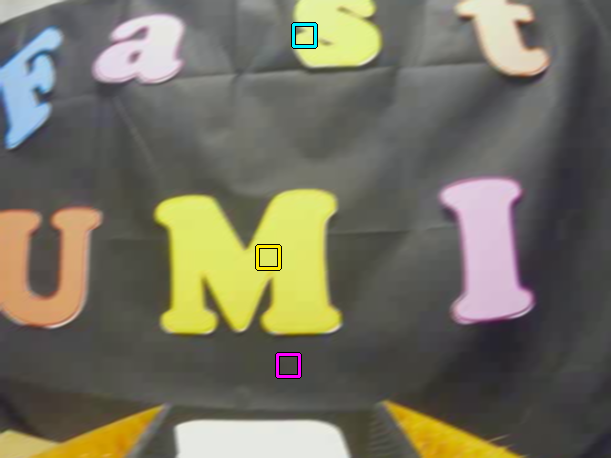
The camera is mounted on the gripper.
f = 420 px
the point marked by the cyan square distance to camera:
83.0cm
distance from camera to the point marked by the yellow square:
74.4cm
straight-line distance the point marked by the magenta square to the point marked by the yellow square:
22.5cm
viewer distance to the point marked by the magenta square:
71.2cm
